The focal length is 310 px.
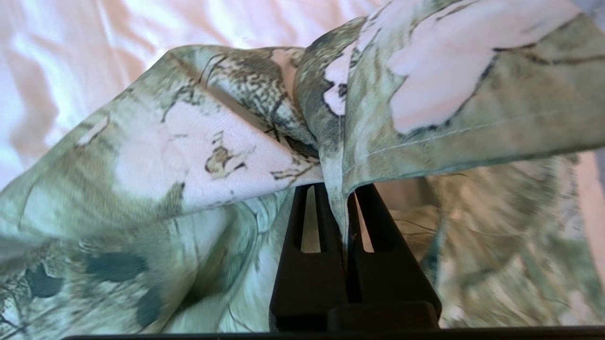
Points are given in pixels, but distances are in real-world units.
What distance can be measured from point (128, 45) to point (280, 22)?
127 millimetres

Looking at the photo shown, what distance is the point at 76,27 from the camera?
0.219 metres

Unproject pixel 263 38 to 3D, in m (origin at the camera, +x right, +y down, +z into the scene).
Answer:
(-0.035, -0.120, 0.269)

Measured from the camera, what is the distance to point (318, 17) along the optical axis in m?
0.288

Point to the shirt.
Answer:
(213, 156)

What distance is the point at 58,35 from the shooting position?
21.3cm

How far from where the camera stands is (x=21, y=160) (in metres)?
0.197

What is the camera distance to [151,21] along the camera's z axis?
0.239 m

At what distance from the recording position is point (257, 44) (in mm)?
267

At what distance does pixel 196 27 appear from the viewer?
25.1cm

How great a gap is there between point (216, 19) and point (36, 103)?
0.477ft

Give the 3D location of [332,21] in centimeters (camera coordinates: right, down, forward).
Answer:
(2.8, -14.7, 29.2)

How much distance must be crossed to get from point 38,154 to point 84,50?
0.081m

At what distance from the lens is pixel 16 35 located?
0.669ft
